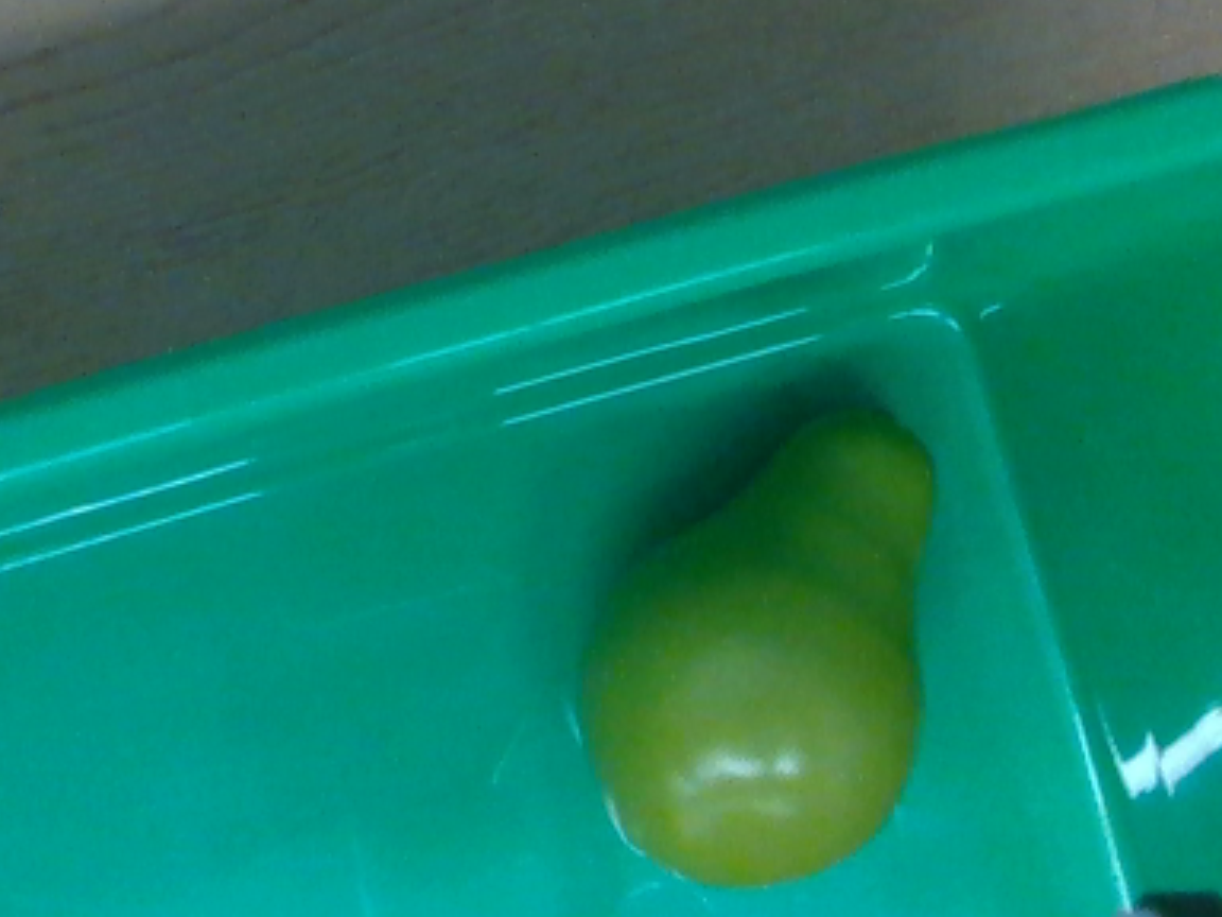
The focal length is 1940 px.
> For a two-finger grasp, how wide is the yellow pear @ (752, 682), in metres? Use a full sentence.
Width-wise, the yellow pear @ (752, 682) comes in at 0.06m.
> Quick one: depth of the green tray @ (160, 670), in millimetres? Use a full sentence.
The distance from the camera to the green tray @ (160, 670) is 402mm.
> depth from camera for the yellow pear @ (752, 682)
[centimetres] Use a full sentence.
From the lens, the yellow pear @ (752, 682) is about 35cm away.
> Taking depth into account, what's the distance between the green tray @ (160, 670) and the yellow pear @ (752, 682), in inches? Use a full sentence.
A string stretched from the green tray @ (160, 670) to the yellow pear @ (752, 682) would measure 5in.
